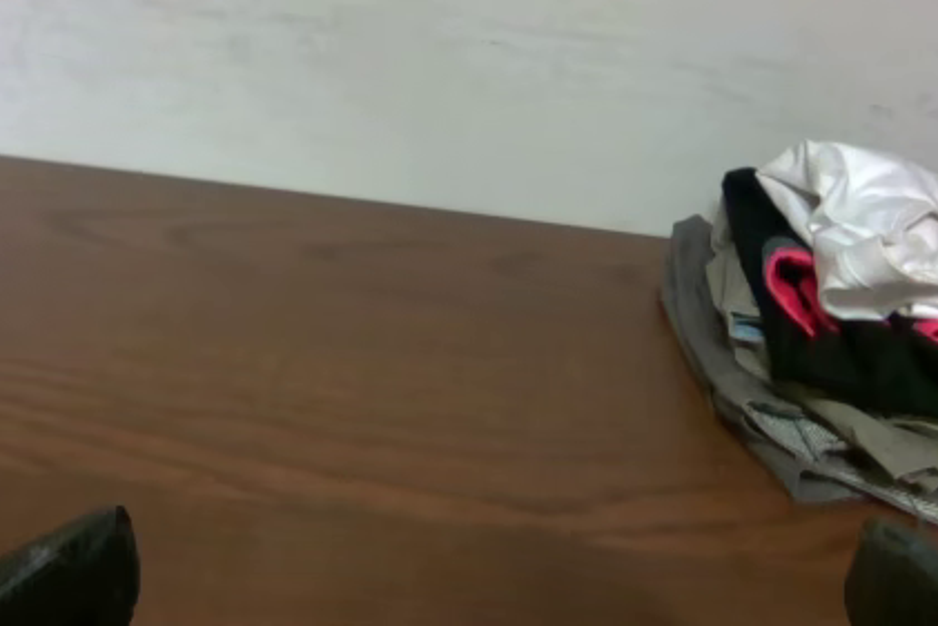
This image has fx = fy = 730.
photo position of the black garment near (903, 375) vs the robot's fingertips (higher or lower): Higher.
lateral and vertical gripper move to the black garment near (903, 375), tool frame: Right 0.19 meters, then down 0.10 meters.
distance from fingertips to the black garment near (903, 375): 0.31 meters.
